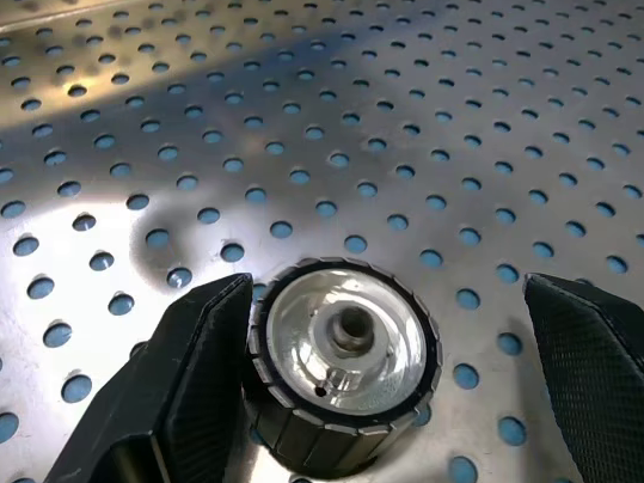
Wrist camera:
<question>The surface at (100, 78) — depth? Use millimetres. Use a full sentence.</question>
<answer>The z-distance from the camera to the surface at (100, 78) is 167 millimetres.</answer>
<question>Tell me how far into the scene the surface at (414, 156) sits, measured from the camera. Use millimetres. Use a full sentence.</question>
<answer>Along the camera's viewing axis, the surface at (414, 156) is 152 millimetres out.</answer>
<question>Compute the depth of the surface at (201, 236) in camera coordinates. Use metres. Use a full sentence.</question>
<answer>The surface at (201, 236) has a depth from the camera of 0.128 metres.</answer>
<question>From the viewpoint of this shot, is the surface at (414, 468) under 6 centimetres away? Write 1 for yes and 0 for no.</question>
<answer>0</answer>
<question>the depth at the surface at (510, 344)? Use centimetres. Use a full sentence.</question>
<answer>Along the camera's viewing axis, the surface at (510, 344) is 11.4 centimetres out.</answer>
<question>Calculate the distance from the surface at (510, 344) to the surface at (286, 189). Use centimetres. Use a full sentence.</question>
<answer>Going straight from the surface at (510, 344) to the surface at (286, 189) covers 7.5 centimetres.</answer>
